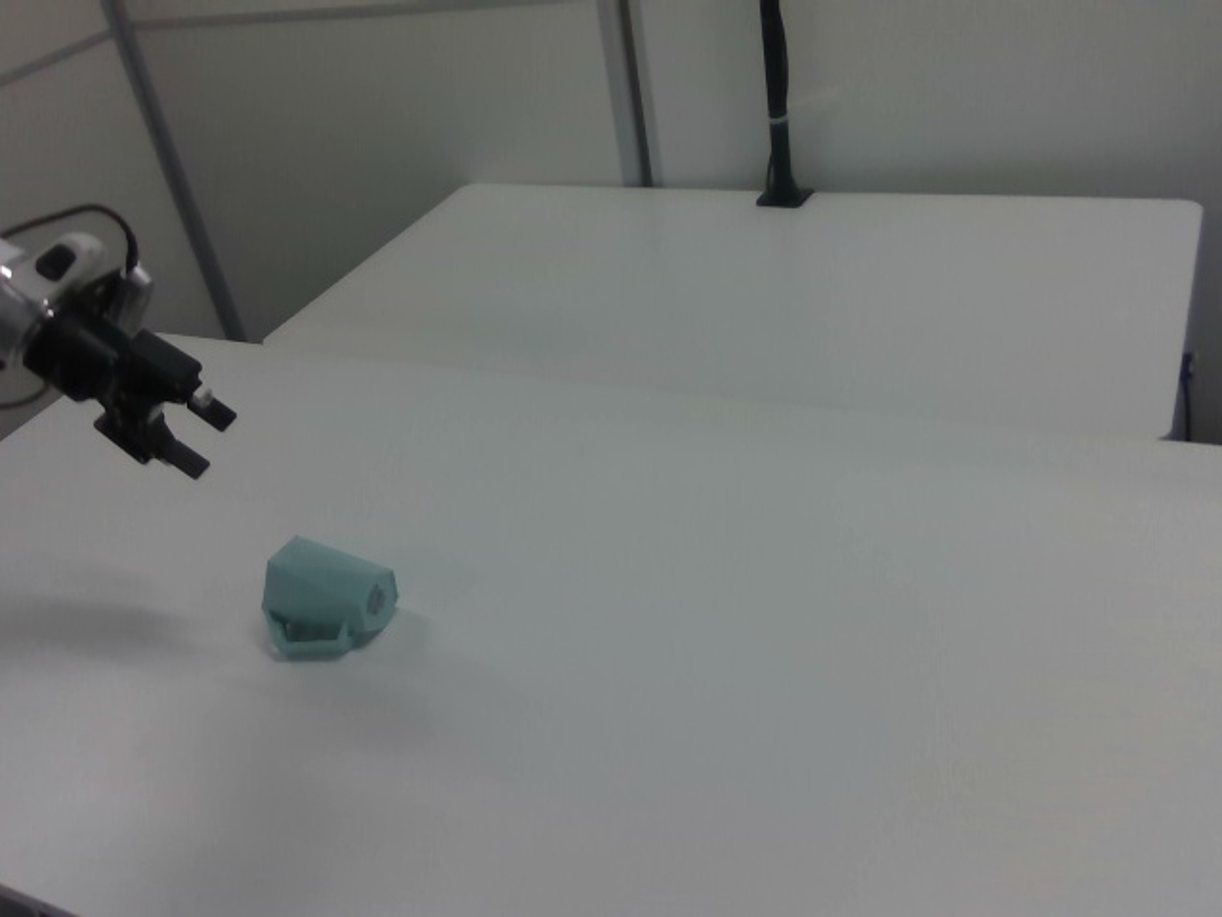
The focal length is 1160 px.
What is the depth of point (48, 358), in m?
0.987
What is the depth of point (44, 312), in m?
0.979
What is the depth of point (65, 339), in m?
0.986
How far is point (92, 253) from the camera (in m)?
0.992
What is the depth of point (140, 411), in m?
1.032
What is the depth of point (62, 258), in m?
0.980
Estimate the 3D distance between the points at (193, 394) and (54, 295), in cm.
14.1
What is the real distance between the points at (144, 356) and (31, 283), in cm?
11.3
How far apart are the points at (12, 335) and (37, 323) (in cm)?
2.2
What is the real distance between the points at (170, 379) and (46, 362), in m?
0.110
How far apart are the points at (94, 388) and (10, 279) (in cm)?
11.3
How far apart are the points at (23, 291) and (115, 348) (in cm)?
8.4
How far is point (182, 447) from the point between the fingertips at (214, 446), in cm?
5.1
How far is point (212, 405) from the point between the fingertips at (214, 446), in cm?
5.9
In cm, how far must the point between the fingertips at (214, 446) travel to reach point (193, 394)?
6.7
